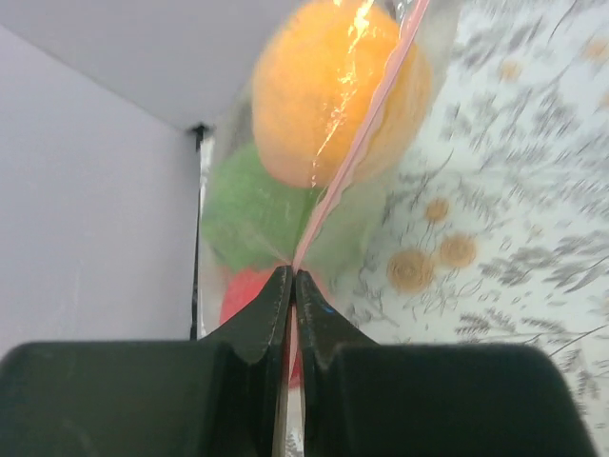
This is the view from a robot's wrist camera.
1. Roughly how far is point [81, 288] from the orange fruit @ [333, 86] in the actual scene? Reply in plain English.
The orange fruit @ [333, 86] lies at a distance from point [81, 288] of about 34.9 cm.
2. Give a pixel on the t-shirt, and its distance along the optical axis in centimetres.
I can't find the t-shirt in this picture.
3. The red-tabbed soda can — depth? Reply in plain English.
I can't tell, because I don't see any red-tabbed soda can.
